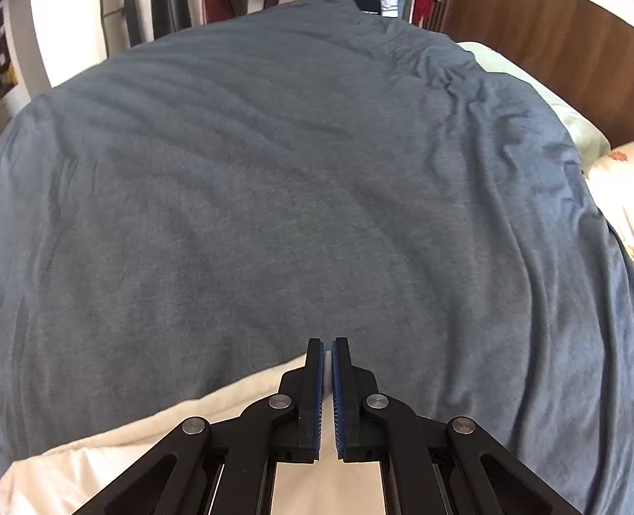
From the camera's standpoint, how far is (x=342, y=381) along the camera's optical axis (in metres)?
0.086

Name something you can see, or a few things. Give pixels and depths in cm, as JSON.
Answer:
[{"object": "grey bedspread", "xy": [277, 183], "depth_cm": 25.7}]

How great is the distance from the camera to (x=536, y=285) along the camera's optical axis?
0.636 feet

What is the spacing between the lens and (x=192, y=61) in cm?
46.2

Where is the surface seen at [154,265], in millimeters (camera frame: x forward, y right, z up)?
(204, -133, -5)

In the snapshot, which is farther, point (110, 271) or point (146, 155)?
point (146, 155)

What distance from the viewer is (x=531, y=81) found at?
43.0cm

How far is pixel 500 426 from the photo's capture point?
5.66 inches

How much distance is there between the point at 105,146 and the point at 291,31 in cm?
56.1

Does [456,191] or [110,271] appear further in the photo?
[456,191]

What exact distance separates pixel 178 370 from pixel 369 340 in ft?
0.435

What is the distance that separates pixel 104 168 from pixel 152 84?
0.268 metres

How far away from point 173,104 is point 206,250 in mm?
305

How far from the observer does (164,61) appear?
0.483m

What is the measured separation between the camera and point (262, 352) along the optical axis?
17.5cm

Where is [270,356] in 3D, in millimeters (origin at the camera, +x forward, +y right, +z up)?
(174, -31, -64)

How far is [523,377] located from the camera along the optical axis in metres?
0.159

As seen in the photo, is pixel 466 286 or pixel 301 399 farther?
pixel 466 286
